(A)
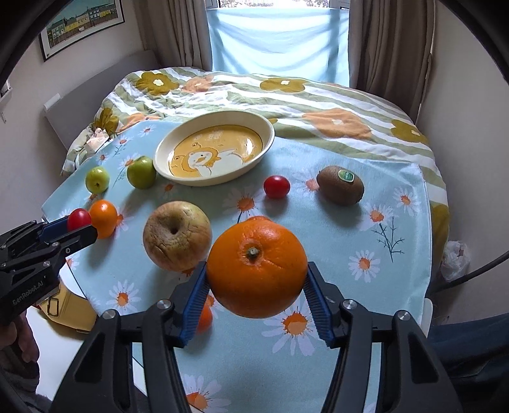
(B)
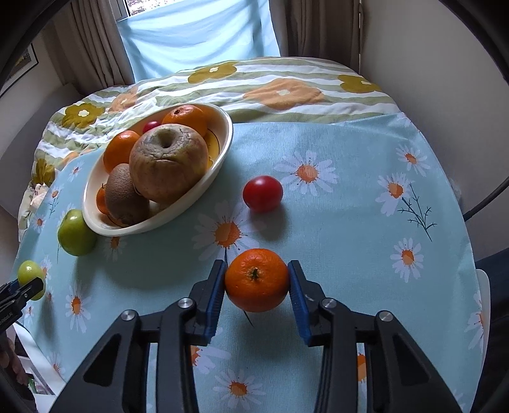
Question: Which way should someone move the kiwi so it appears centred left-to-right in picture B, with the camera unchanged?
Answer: right

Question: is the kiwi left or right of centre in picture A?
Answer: right

